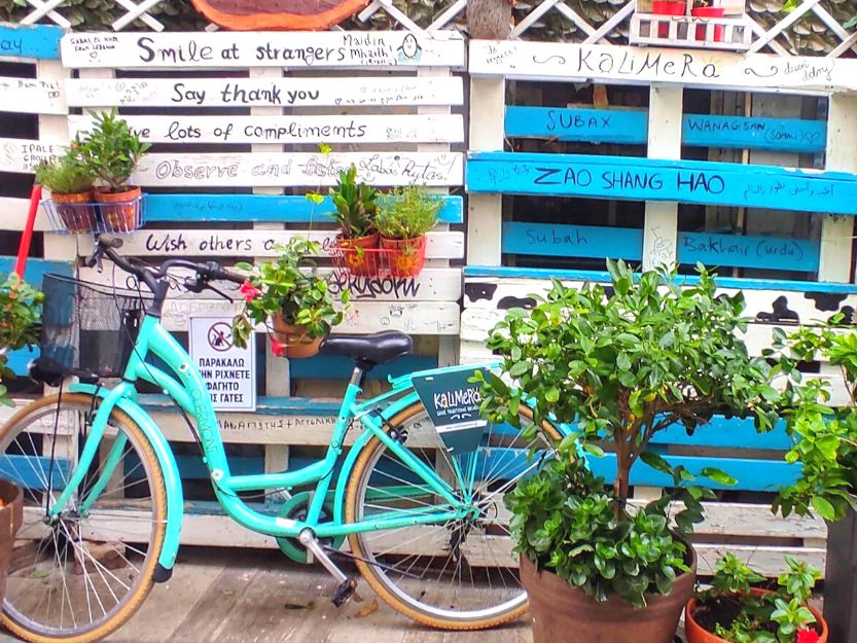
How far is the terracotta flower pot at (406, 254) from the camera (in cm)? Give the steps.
Edges: (380, 247), (426, 247)
Actual size ≈ 16.9 cm
Apparent size = 426 - 380 = 46 px
Focal length ≈ 920 px
Depth = focal length × actual size / apparent size = 920 × 16.9 / 46 = 338.0 cm
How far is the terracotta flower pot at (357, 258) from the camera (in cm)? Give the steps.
Edges: (369, 233), (369, 278)
Actual size ≈ 16.8 cm
Apparent size = 278 - 233 = 45 px
Depth = focal length × actual size / apparent size = 920 × 16.8 / 45 = 343.5 cm
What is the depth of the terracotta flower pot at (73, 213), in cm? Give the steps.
Edges: (51, 199), (92, 199)
Actual size ≈ 15.6 cm
Apparent size = 92 - 51 = 41 px
Depth = focal length × actual size / apparent size = 920 × 15.6 / 41 = 350.0 cm
